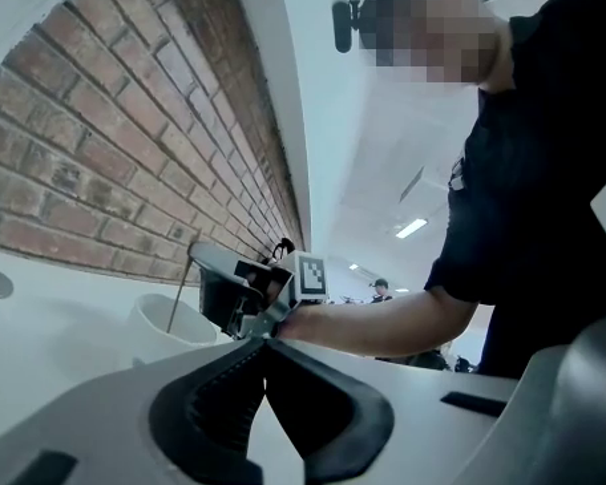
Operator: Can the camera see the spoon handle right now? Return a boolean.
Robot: True
